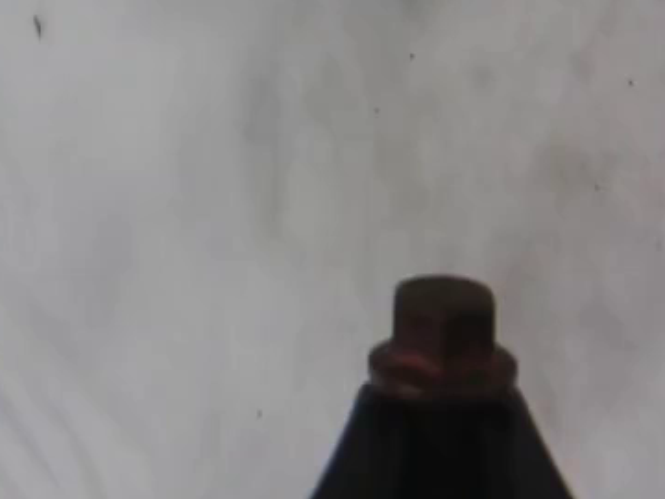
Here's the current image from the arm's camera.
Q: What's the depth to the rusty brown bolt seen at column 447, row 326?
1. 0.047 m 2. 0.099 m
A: 2.
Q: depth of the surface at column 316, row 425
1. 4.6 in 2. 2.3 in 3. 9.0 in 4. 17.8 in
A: 3.
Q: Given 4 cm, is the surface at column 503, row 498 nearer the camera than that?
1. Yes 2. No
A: 2.
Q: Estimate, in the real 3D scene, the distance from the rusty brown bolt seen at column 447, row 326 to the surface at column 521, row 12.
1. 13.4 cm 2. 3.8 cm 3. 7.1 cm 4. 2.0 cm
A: 1.
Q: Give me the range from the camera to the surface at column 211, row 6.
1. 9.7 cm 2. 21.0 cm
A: 2.
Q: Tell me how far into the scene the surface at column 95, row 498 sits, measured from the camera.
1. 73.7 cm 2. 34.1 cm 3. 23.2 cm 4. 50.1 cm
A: 3.
